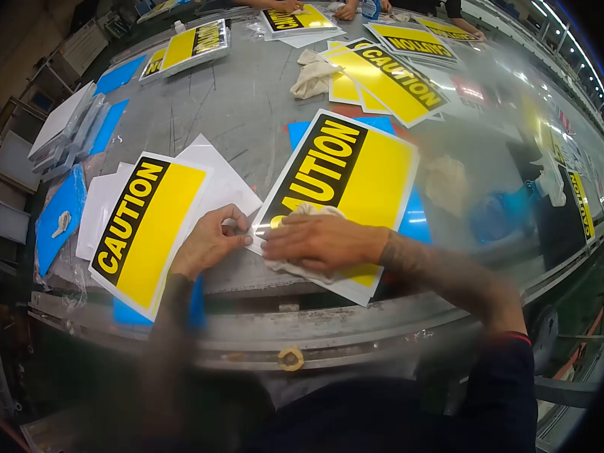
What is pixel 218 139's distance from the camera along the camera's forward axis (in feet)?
1.61

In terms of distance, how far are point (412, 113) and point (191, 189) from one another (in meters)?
0.57

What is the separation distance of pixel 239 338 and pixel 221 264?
141 mm

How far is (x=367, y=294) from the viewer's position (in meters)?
0.38

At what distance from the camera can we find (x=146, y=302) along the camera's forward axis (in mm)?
384

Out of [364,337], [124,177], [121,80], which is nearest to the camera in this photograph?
[364,337]

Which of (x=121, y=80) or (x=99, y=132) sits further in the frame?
(x=121, y=80)

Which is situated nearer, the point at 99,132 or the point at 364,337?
the point at 364,337

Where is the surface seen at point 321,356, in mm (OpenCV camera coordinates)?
(38, 221, 352)

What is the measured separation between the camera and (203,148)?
484 mm

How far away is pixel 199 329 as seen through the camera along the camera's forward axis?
35.9 cm

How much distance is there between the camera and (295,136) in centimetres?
48.6

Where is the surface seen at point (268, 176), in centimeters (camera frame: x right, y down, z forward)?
(-6.7, -10.3, 46.1)

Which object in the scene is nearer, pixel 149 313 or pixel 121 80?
pixel 149 313

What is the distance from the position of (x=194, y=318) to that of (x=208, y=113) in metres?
0.50

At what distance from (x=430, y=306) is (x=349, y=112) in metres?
0.46

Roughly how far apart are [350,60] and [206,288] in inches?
28.73

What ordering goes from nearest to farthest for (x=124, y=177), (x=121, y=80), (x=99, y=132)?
(x=124, y=177) → (x=99, y=132) → (x=121, y=80)

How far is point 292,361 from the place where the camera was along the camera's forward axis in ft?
1.04

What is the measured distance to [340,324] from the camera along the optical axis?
1.215 ft

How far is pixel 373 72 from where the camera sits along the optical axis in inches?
21.58

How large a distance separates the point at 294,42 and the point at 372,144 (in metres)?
0.50

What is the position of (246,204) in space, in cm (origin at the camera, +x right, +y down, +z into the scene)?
(-10.7, -4.2, 43.9)
